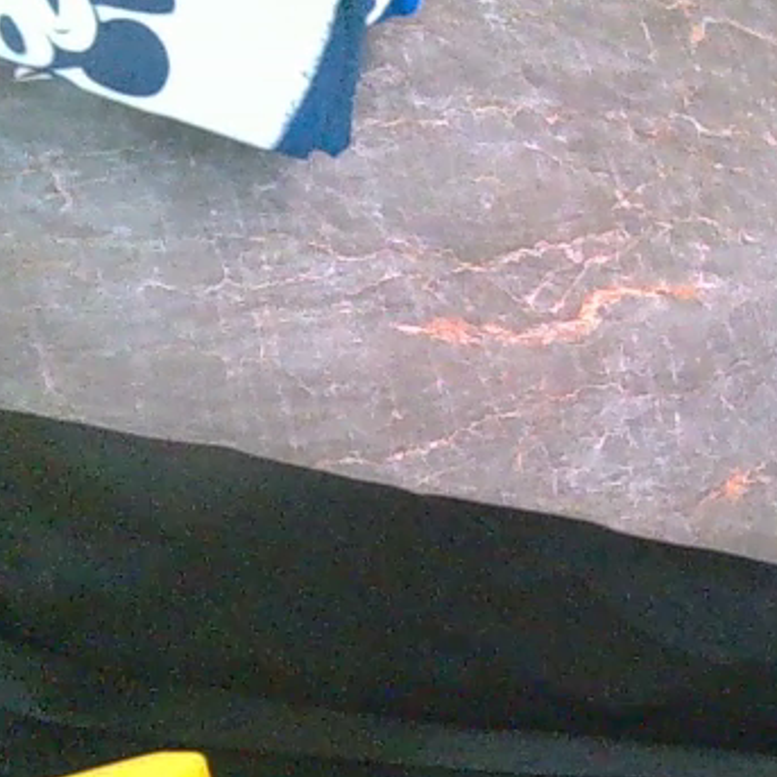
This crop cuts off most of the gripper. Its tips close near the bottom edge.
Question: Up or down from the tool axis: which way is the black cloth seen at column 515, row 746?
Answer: down

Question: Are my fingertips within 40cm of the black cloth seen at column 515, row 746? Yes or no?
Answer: yes

